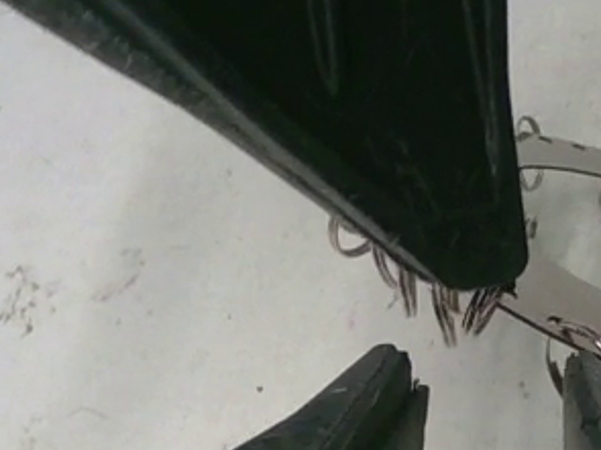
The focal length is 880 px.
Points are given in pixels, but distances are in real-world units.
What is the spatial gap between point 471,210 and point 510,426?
0.15 m

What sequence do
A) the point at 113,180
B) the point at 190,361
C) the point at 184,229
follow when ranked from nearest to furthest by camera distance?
1. the point at 190,361
2. the point at 184,229
3. the point at 113,180

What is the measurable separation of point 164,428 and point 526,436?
13.0 cm

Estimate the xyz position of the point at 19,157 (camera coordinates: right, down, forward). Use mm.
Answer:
(-124, -30, 447)

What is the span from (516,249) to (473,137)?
1.7cm

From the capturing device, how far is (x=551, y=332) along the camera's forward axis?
0.14m

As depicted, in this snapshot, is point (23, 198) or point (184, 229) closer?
point (184, 229)

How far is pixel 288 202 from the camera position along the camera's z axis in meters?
0.34

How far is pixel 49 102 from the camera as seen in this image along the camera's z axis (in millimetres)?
460

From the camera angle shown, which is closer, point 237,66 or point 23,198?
point 237,66

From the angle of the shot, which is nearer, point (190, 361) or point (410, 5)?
point (410, 5)

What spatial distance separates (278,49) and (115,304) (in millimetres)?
265

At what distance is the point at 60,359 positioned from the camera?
0.36 m

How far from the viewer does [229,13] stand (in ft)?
0.35

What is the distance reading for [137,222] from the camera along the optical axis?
1.247 feet

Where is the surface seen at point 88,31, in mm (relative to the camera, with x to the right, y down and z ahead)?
(-27, -26, 128)

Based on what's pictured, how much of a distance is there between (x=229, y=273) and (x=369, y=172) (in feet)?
0.76

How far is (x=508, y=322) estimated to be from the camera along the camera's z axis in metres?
0.27

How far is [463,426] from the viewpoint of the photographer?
25.7 cm

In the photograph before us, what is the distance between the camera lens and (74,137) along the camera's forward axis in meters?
0.43

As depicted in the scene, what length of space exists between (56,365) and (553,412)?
0.647ft

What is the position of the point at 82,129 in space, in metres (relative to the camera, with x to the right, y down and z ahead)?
(-0.094, -0.043, 0.434)

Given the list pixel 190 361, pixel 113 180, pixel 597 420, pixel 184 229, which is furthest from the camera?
pixel 113 180
